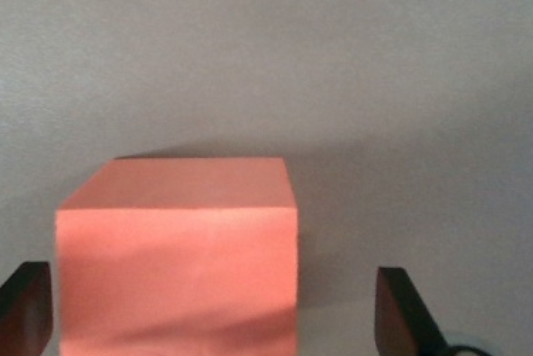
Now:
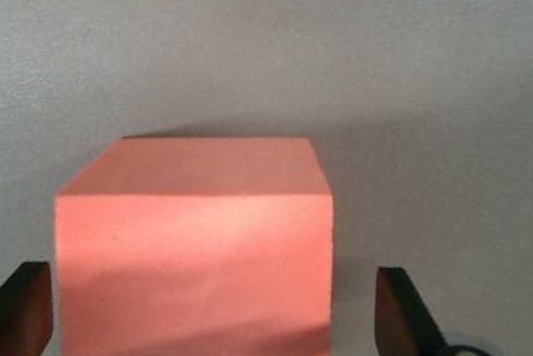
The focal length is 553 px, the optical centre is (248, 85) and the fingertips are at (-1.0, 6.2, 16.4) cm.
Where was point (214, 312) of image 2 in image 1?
[195, 311]
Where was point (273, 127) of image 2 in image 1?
[251, 148]
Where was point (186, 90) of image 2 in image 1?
[173, 115]
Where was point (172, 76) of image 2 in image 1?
[160, 102]
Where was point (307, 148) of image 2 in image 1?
[280, 167]
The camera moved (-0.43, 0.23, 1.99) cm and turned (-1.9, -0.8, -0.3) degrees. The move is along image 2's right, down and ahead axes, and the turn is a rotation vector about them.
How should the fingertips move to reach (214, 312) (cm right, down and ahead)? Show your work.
Match in image 1: (195, 311)
Lens distortion: small
With the camera's turn undone = (195, 311) rotated by (1.9, 0.8, 0.3) degrees = (202, 289)
Parallax in y = 289 - 312 = -23 px
Pixels from centre = 289 - 85 = 204 px
Depth = (focal length × move down - pixels from centre × move ahead) / parallax = (553 × 0.23 - 204 × 1.99) / (-23) = (127.19 - 405.96) / (-23) = -278.77 / (-23) = 12.1 cm
Right of the camera = (x - centre x) × depth / focal length = (214 - 248) × 12.1 / 553 = -0.7 cm
Down from the camera = (y - centre y) × depth / focal length = (312 - 85) × 12.1 / 553 = 5.0 cm
From the fingertips = (right, down, depth) - fingertips = (-0.7, 5.0, 12.1) - (-1.0, 6.2, 16.4) = (0.3, -1.2, -4.3) cm
Between the fingers? maybe
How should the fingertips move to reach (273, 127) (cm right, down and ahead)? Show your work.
Match in image 1: (251, 148)
Lens distortion: small
With the camera's turn undone = (251, 148) rotated by (1.9, 0.8, 0.3) degrees = (258, 130)
Parallax in x = 258 - 273 = -15 px
Pixels from centre = 258 - 248 = 10 px
Depth = (focal length × move right - pixels from centre × move ahead) / parallax = (553 × (-0.43) - 10 × 1.99) / (-15) = (-237.79 - 19.9) / (-15) = -257.69 / (-15) = 17.2 cm
Right of the camera = (x - centre x) × depth / focal length = (273 - 248) × 17.2 / 553 = 0.8 cm
Down from the camera = (y - centre y) × depth / focal length = (127 - 85) × 17.2 / 553 = 1.3 cm
From the fingertips = (right, down, depth) - fingertips = (0.8, 1.3, 17.2) - (-1.0, 6.2, 16.4) = (1.8, -4.9, 0.8) cm
Between the fingers? no
